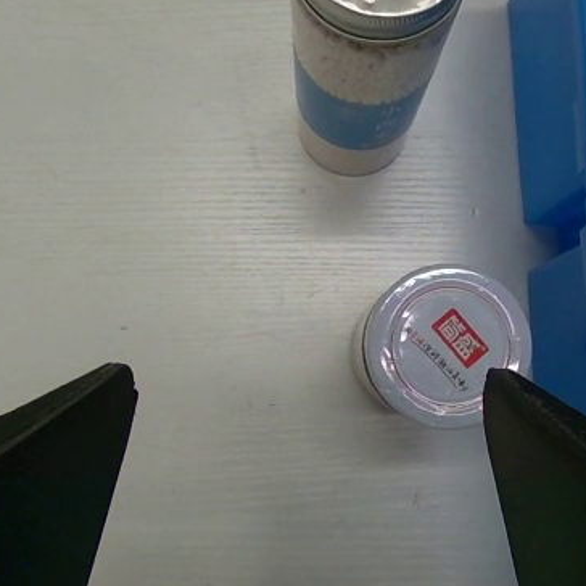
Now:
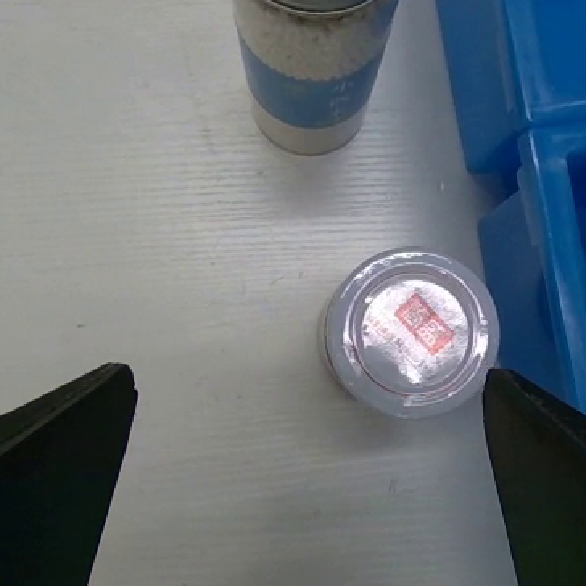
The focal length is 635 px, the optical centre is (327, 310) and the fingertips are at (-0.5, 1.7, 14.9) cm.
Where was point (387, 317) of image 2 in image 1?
[424, 330]
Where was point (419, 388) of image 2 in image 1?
[452, 399]
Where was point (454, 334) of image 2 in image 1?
[488, 349]
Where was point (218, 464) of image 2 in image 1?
[245, 469]
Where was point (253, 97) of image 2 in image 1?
[302, 118]
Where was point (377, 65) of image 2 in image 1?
[422, 92]
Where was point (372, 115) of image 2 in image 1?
[414, 140]
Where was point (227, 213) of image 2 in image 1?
[269, 227]
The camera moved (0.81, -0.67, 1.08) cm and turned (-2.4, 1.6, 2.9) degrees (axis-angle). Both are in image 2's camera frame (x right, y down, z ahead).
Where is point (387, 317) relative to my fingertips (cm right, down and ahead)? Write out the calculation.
Same point in image 1: (424, 330)
Lens distortion: small
Without the rotation = (424, 330) rotated by (2.4, -1.6, -2.9) degrees = (406, 299)
Disparity in x = 406 - 387 = 19 px
Pixels from centre = 406 - 327 = 79 px
Depth = (focal length * move right - pixels from centre * move ahead) / disparity = (635 * 0.81 - 79 * 1.08) / 19 = (514.35 - 85.32) / 19 = 429.03 / 19 = 22.6 cm
Right of the camera = (x - centre x) * depth / focal length = (387 - 327) * 22.6 / 635 = 2.1 cm
Down from the camera = (y - centre y) * depth / focal length = (317 - 310) * 22.6 / 635 = 0.2 cm
Offset = (right, down, depth) - fingertips = (2.1, 0.2, 22.6) - (-0.5, 1.7, 14.9) = (2.6, -1.5, 7.7) cm
Between the fingers? no
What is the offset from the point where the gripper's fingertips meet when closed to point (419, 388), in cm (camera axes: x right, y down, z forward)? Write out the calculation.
Same point in image 1: (452, 399)
Lens distortion: small
Without the rotation = (452, 399) rotated by (2.4, -1.6, -2.9) degrees = (437, 366)
Disparity in y = 366 - 388 = -22 px
Pixels from centre = 366 - 310 = 56 px
Depth = (focal length * move down - pixels from centre * move ahead) / disparity = (635 * (-0.67) - 56 * 1.08) / (-22) = (-425.45 - 60.48) / (-22) = -485.93 / (-22) = 22.1 cm
Right of the camera = (x - centre x) * depth / focal length = (419 - 327) * 22.1 / 635 = 3.2 cm
Down from the camera = (y - centre y) * depth / focal length = (388 - 310) * 22.1 / 635 = 2.7 cm
Offset = (right, down, depth) - fingertips = (3.2, 2.7, 22.1) - (-0.5, 1.7, 14.9) = (3.7, 1.0, 7.2) cm
Between the fingers? no
